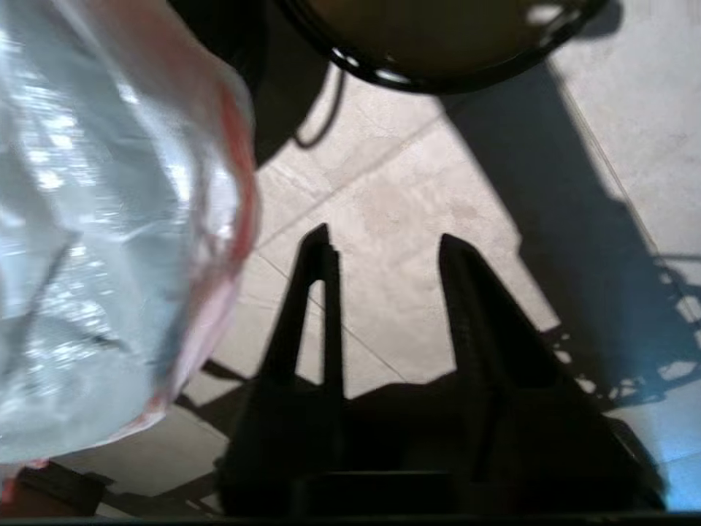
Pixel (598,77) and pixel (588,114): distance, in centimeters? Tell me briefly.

The 3D distance between pixel (598,77) and pixel (588,114) comes to 2.7 cm.

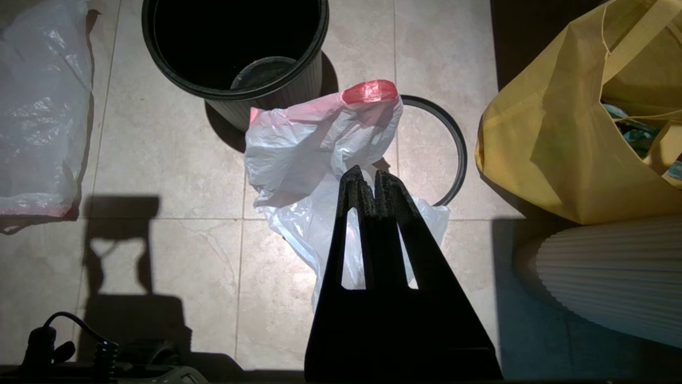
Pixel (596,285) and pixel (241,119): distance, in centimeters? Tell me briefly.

The 3D distance between pixel (596,285) and pixel (241,119) comes to 55.0 cm.

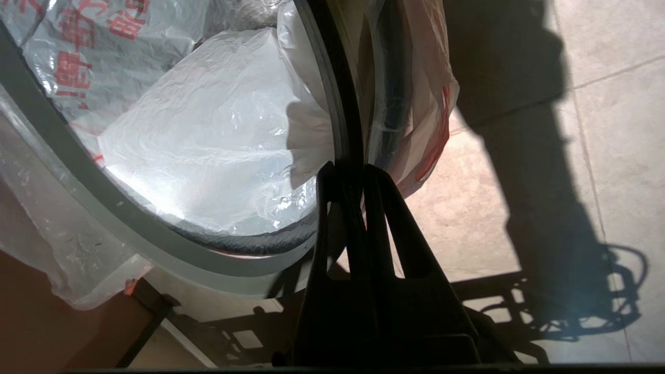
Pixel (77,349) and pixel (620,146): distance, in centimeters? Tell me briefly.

The 3D distance between pixel (77,349) and pixel (620,146) comes to 94.8 cm.

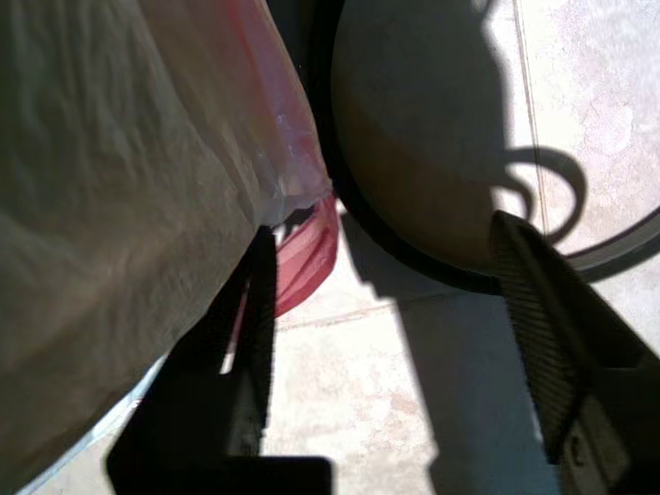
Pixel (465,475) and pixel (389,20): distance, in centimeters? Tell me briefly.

The 3D distance between pixel (465,475) and pixel (389,20) comes to 34.7 cm.

